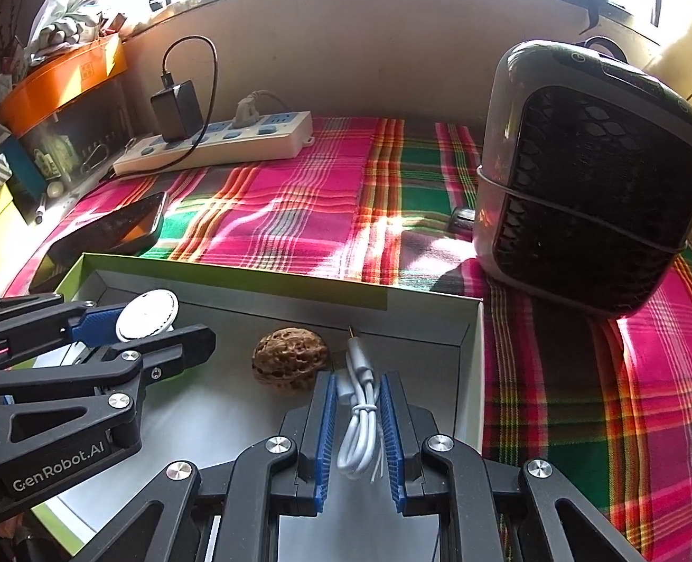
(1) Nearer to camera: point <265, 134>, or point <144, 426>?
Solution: Point <144, 426>.
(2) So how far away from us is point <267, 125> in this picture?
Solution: 30.6 cm.
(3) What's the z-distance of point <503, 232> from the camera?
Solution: 14.3 cm.
